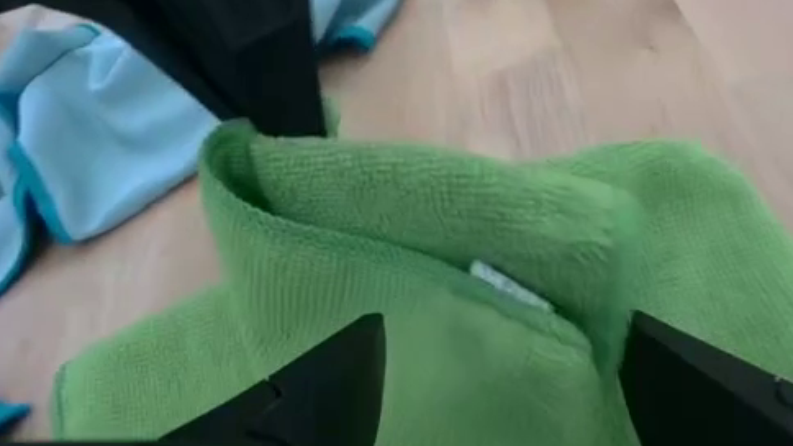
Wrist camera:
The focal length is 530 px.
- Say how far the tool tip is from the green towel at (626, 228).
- 3.3cm.
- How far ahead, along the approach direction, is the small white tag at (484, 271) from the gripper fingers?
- It's 0.7cm.
